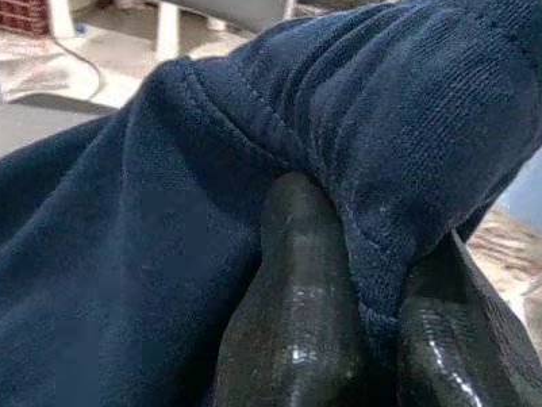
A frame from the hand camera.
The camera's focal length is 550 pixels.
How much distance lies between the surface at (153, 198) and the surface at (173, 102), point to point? Approx. 0.020 meters.
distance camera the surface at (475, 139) Approx. 0.062 meters.
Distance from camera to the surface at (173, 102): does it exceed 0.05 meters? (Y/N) Y.
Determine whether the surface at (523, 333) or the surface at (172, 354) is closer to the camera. The surface at (523, 333).
